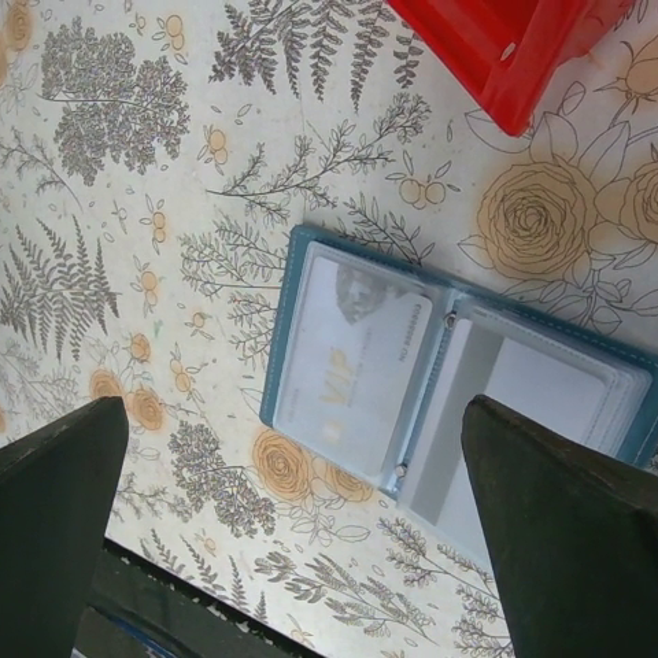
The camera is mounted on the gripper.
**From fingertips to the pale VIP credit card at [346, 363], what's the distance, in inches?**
4.1 inches

